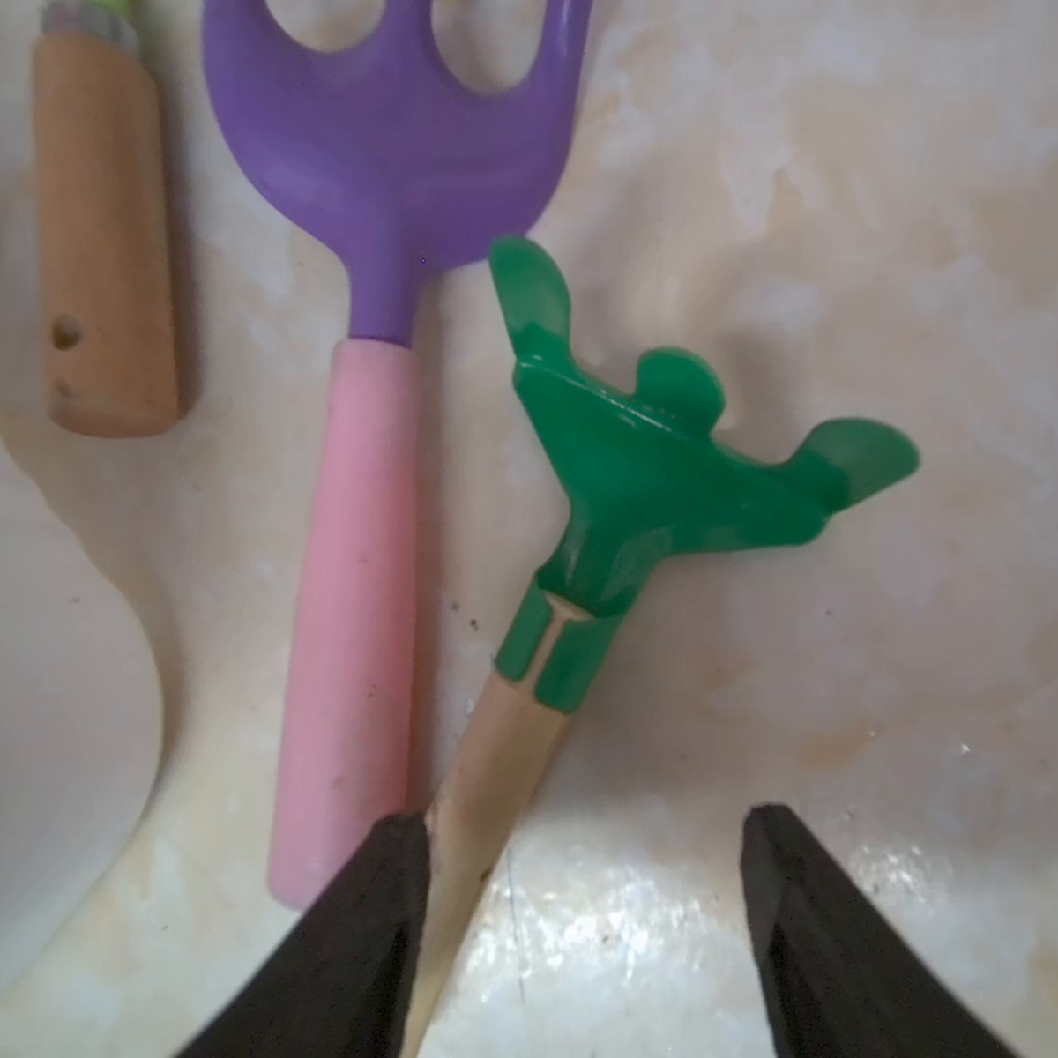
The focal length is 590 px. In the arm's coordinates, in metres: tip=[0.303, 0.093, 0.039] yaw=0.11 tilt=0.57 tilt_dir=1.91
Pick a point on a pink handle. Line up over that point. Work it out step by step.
Pink handle: at (353, 637)
Spot straight below the gripper: (602, 791)
Gap right in the image ≈ -0.048 m
Gap up in the image ≈ 0.030 m
Image right, in the arm's axes = (cos(yaw), sin(yaw)) = (cos(0.11), sin(0.11)) = (0.994, 0.110)
Image up, in the arm's axes = (-sin(yaw), cos(yaw)) = (-0.110, 0.994)
Move = gap right * image right + gap up * image up = -0.048 * (0.994, 0.110) + 0.030 * (-0.110, 0.994) = (-0.051, 0.025) m
Target = tip + move = (0.303, 0.093) + (-0.051, 0.025) = (0.252, 0.118) m
Distance to move = sqrt((-0.051)^2 + 0.025^2) = 0.057 m
Lined up before the move (within 0.02 m)? 0.057 >= 0.02, so no
